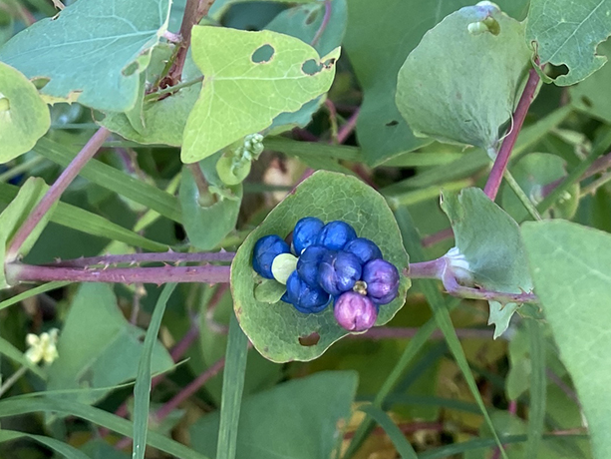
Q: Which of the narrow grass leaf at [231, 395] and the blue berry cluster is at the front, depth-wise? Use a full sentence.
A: Comparing the narrow grass leaf at [231, 395] and the blue berry cluster, the smaller distance from the camera belongs to the blue berry cluster.
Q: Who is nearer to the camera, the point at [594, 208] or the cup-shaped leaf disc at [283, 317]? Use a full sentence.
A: Weighing the point at [594, 208] against the cup-shaped leaf disc at [283, 317] for camera distance, the nearer is the cup-shaped leaf disc at [283, 317].
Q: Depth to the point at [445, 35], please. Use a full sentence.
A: The estimated depth of the point at [445, 35] from the camera is 15.5 centimeters.
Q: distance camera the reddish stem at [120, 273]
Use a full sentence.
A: Seen from the camera, the reddish stem at [120, 273] lies at a depth of 15.2 centimeters.
